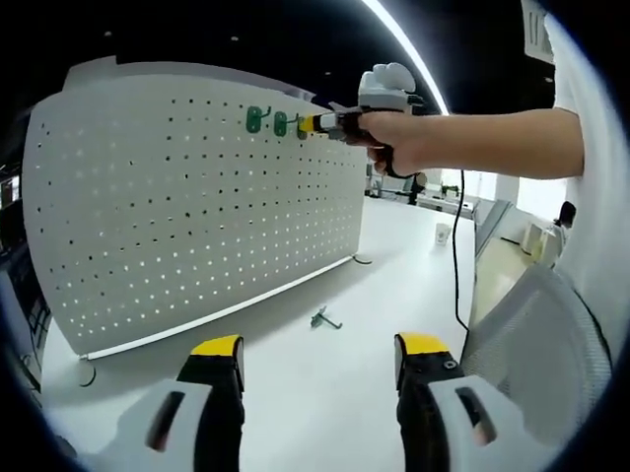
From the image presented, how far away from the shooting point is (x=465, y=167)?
0.576 ft

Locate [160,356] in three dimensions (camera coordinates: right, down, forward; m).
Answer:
(-0.225, 0.172, 0.201)

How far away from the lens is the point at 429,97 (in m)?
3.007

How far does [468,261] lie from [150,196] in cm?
87.5

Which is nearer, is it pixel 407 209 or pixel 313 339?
pixel 313 339

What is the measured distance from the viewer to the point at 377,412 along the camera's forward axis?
166 millimetres

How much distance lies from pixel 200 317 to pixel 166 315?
62 mm

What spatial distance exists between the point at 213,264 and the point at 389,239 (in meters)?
0.671

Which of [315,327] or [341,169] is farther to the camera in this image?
[341,169]

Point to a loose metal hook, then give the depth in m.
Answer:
(323, 317), 0.329 m

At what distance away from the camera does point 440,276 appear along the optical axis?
495 millimetres

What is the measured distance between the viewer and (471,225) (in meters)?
1.284

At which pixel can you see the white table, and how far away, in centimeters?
(392, 266), 55.1 centimeters

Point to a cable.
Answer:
[455, 266]

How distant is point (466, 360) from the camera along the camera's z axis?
0.708 feet

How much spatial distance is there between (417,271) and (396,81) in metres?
0.479

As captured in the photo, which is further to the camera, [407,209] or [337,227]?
[407,209]

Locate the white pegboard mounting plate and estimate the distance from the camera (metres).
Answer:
[196,197], 0.245 metres

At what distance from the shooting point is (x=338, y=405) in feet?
0.590

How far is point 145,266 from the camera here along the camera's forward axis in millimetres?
207

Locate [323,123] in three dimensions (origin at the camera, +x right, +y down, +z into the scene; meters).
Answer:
(0.013, -0.164, 0.274)
